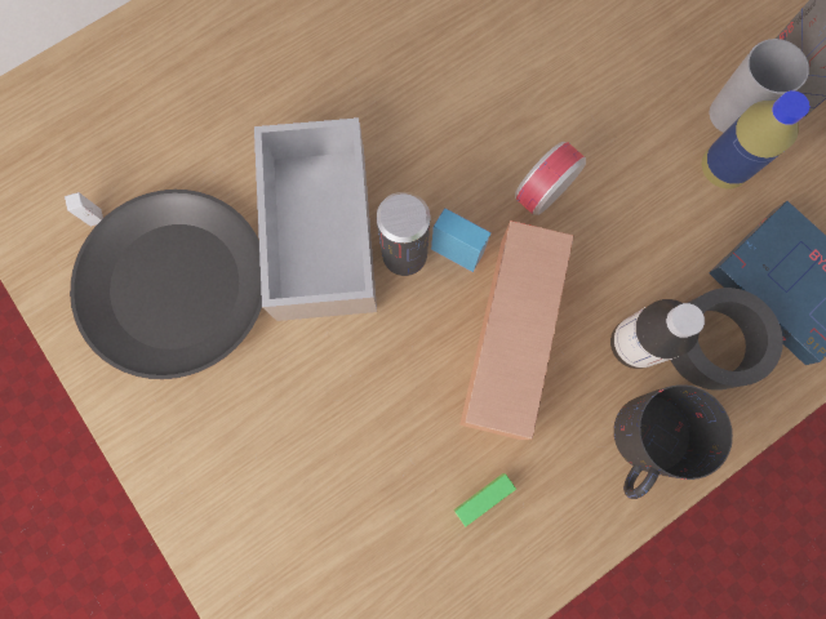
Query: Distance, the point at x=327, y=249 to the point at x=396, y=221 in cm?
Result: 15 centimeters
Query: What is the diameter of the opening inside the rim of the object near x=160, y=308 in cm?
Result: 21 centimeters
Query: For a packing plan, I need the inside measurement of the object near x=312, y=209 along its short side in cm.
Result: 10 centimeters
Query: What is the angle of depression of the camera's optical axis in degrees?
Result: 78°
